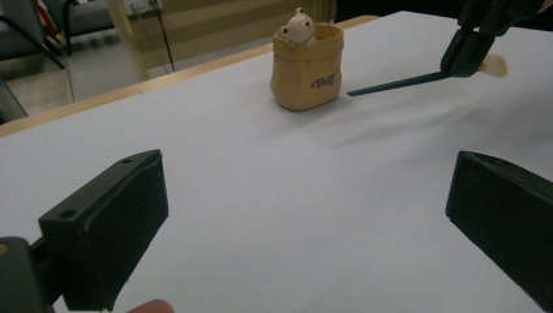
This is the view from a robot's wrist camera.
Depth check: is the surface at (519,191) in front of the surface at (344,198) from the camera's point of view? Answer: Yes
Tell me the distance from the viewpoint to the surface at (317,253). Answer: Relative to the camera, the surface at (317,253) sits at a depth of 186 millimetres.
Who is nearer to the camera, the surface at (218,82) or the surface at (541,170)? Answer: Of the surface at (541,170) and the surface at (218,82), the one nearer the lens is the surface at (541,170).
Camera distance of the surface at (360,149)? Answer: In this image, the depth of the surface at (360,149) is roughly 268 millimetres.
How much distance separates the camera from the surface at (103,208)? Answer: Along the camera's viewing axis, the surface at (103,208) is 62 millimetres out.
